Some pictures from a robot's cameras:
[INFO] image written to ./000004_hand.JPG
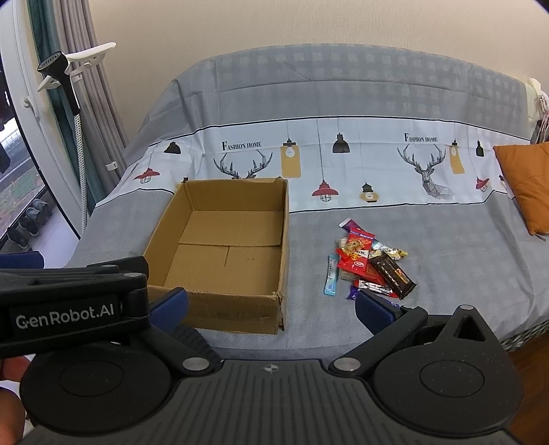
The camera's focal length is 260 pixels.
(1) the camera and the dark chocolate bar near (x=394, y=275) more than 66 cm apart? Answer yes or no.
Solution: No
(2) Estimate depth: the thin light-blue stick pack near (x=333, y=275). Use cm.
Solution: 56.1
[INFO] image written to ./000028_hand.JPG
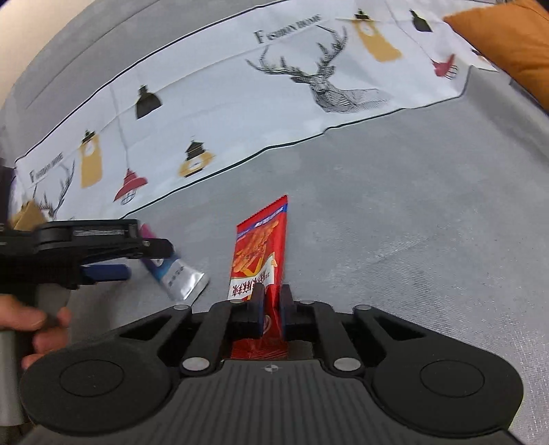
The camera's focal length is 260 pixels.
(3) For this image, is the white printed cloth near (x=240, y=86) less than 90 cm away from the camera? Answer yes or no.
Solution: Yes
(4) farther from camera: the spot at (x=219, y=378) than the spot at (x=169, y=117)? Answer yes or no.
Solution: No
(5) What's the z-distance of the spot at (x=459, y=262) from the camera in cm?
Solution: 15.0
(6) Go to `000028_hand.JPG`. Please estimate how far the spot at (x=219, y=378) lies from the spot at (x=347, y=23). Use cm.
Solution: 52.0
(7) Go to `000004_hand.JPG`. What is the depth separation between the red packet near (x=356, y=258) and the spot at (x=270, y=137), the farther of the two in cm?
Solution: 24.2
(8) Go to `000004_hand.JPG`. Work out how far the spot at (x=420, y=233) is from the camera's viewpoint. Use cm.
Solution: 61.7
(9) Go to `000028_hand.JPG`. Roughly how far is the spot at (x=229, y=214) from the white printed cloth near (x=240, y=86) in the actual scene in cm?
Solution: 25.1
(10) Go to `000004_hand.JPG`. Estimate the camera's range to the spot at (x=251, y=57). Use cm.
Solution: 70.4
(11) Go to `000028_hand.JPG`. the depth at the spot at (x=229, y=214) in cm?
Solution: 26.9
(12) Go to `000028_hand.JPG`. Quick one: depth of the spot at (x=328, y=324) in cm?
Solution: 8.0
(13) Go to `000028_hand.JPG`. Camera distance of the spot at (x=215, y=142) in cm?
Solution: 37.0
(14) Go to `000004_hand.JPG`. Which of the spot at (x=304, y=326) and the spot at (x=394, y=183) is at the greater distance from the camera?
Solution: spot at (x=394, y=183)
